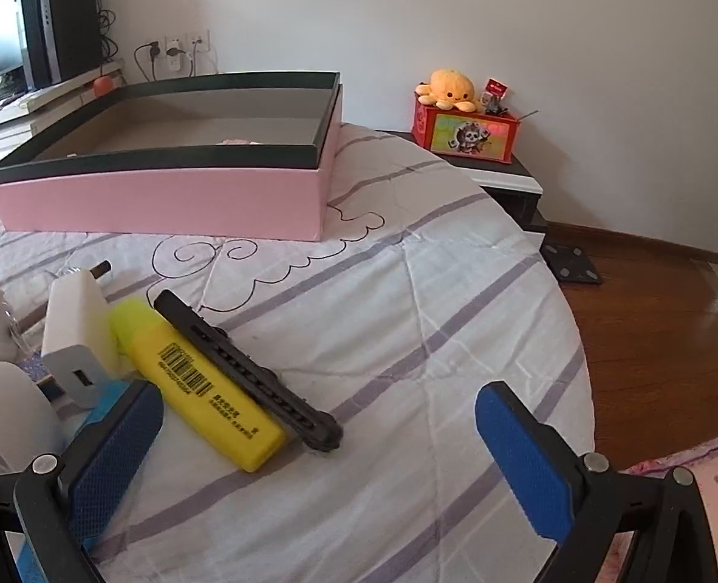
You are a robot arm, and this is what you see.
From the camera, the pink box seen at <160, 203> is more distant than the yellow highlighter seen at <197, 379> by 7.2cm.
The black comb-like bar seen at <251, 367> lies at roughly 13.2cm from the camera.
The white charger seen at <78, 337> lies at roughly 11.1cm from the camera.
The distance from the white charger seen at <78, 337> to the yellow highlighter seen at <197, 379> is 5.0cm.
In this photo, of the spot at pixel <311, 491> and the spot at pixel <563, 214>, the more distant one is the spot at pixel <563, 214>.
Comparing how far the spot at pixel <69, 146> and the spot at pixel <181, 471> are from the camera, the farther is the spot at pixel <69, 146>.
